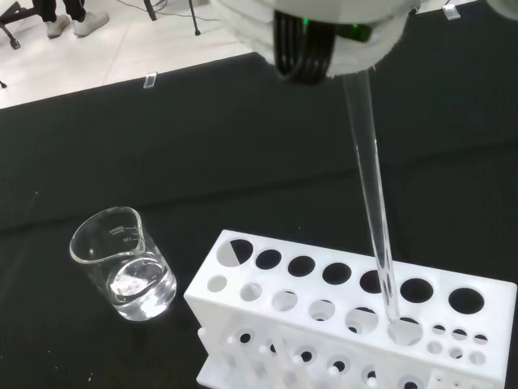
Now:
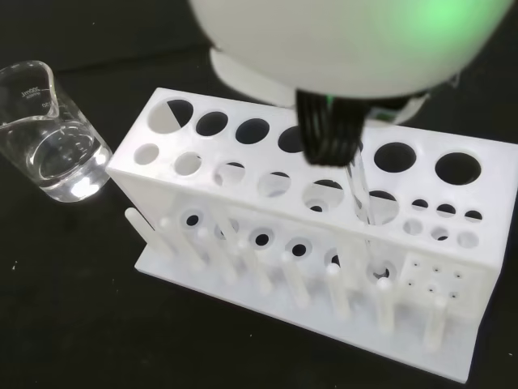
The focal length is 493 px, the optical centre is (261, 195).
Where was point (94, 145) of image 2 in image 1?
[163, 272]
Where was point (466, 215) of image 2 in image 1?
[475, 338]
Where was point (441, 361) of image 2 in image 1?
out of view
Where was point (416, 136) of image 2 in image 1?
[432, 274]
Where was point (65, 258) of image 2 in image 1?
[135, 372]
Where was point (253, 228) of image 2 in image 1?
[298, 346]
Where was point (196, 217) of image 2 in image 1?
[248, 335]
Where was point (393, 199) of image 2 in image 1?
[418, 324]
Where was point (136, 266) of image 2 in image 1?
[197, 379]
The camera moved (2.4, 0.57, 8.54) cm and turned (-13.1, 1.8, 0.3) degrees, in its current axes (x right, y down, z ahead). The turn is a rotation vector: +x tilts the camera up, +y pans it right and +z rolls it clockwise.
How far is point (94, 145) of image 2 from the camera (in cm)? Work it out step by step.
In image 1: (163, 272)
Lens distortion: small
Without the rotation = (163, 272) rotated by (13.1, -1.8, -0.3) degrees = (148, 159)
Parallax in x = 148 - 94 = 54 px
Pixels from centre = 148 - 261 = -113 px
Depth = (focal length * move right - pixels from centre * move ahead) / parallax = (493 * 2.4 - (-113) * 8.54) / 54 = (1183.2 - (-965.02)) / 54 = 2148.22 / 54 = 39.8 cm
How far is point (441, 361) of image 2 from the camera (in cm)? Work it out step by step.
In image 1: out of view, so can't triangulate
Depth ≈ 28.5 cm
